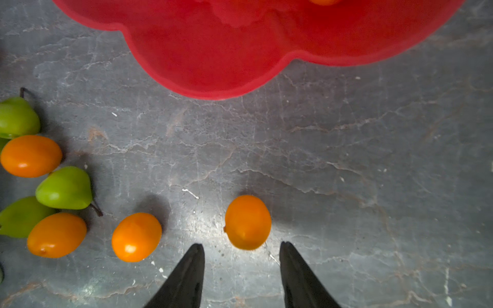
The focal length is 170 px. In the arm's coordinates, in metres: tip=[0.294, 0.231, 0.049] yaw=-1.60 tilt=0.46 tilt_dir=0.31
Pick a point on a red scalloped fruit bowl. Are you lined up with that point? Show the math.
Red scalloped fruit bowl: pixel (213, 48)
Where the gripper would land: (246, 240)
Gap right in the image ~ -0.020 m
Gap up in the image ~ 0.111 m
Image right, in the arm's axes = (cos(yaw), sin(yaw)) = (cos(-1.60), sin(-1.60)) = (-0.029, -1.000)
Image up, in the arm's axes = (-sin(yaw), cos(yaw)) = (1.000, -0.029)
Move = gap right * image right + gap up * image up = -0.020 * (-0.029, -1.000) + 0.111 * (1.000, -0.029) = (0.112, 0.017) m
New position = tip + move = (0.294, 0.231) + (0.112, 0.017) = (0.406, 0.248) m
Distance to move = sqrt(0.112**2 + 0.017**2) = 0.113 m
Lined up (within 0.02 m)? 0.113 >= 0.02, so no
